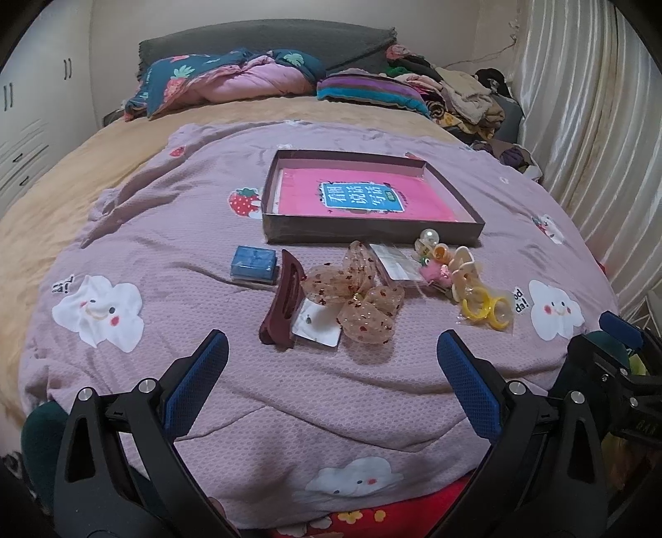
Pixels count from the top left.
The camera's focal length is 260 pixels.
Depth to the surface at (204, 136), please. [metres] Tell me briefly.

Roughly 0.510 m from the viewpoint.

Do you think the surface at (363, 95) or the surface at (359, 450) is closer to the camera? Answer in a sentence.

The surface at (359, 450) sits closer.

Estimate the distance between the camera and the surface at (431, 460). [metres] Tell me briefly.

Approximately 0.160 m.

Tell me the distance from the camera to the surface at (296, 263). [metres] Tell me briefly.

0.266 m.

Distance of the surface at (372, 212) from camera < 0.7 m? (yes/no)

Yes.

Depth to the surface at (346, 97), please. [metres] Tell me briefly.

Somewhere near 1.072 m.

